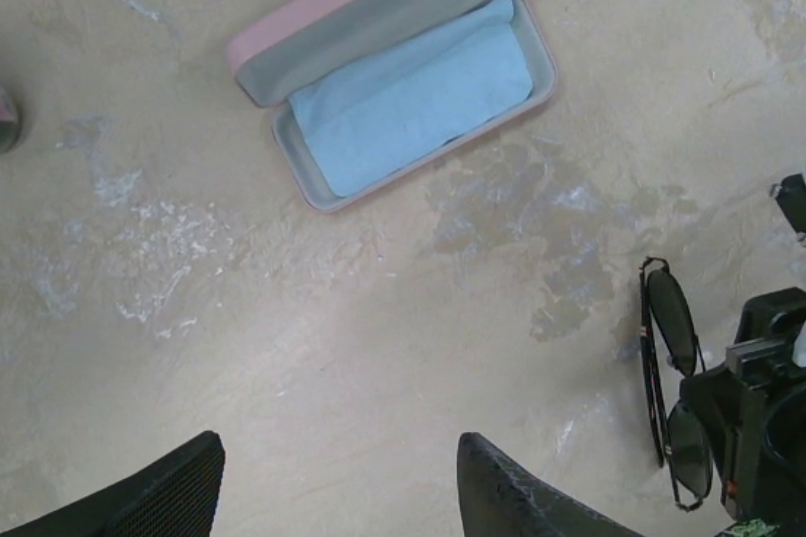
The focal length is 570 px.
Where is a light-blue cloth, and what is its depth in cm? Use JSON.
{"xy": [397, 104], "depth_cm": 33.7}
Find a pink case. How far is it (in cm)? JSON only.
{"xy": [320, 32], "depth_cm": 27.6}
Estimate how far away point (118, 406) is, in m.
0.37
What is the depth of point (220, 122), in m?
0.34
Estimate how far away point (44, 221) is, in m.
0.36
